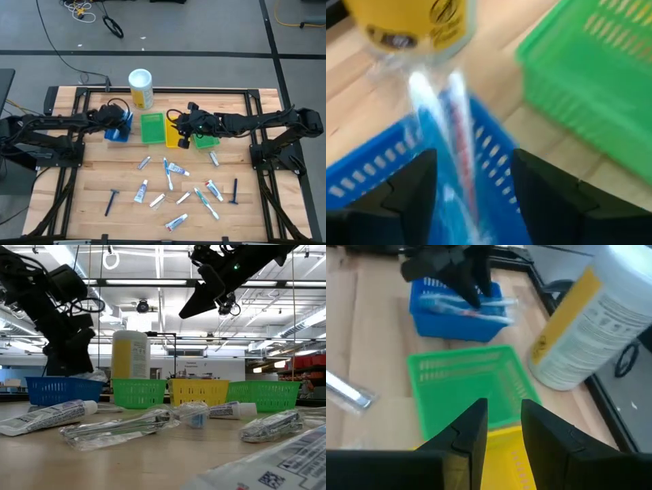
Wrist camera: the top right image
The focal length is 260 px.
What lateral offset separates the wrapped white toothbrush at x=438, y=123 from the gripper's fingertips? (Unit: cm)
1.7 cm left.
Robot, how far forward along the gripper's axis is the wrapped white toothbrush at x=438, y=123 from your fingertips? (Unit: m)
Around 0.025 m.
